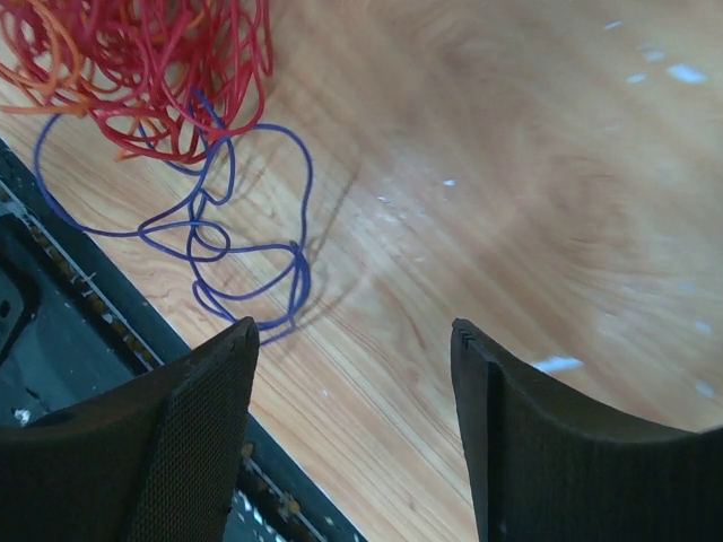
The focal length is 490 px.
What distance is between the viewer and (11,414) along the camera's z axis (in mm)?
284

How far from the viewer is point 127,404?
82 mm

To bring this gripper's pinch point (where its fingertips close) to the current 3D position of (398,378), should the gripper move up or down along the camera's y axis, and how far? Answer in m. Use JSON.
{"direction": "down", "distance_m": 0.025}

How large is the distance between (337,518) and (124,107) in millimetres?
198

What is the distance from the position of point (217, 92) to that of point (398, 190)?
86 millimetres

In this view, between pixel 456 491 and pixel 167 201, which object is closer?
pixel 456 491

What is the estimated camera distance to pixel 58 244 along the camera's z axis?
11.15 inches

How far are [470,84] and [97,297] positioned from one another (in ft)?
0.743

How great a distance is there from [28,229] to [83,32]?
0.477ft

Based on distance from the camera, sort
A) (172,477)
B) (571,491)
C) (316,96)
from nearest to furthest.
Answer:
(571,491) < (172,477) < (316,96)

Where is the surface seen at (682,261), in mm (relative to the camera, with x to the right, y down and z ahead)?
(103, -3, 151)

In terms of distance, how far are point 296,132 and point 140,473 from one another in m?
0.146

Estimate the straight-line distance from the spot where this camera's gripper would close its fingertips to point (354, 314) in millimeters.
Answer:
49

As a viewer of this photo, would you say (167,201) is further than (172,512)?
Yes

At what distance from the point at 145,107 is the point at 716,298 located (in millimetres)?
216

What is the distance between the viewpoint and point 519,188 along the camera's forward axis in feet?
0.544

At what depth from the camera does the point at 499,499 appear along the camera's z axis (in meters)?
0.093

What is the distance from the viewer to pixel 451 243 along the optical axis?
0.584ft

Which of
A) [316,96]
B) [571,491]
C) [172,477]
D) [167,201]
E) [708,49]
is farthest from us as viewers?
[167,201]

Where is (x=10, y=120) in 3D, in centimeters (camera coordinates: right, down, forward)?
(-18.0, -7.7, 25.1)

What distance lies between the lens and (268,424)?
0.736ft

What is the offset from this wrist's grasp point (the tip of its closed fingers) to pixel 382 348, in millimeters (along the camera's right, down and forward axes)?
(10, 12, 47)

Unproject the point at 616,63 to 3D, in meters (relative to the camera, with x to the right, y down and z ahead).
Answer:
(0.080, -0.065, 0.149)

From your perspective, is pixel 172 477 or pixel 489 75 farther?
pixel 489 75

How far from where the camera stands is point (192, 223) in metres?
0.218

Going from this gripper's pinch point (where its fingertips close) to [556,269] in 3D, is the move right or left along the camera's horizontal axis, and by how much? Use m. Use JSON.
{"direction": "right", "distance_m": 0.069}

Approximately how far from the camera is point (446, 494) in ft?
0.646
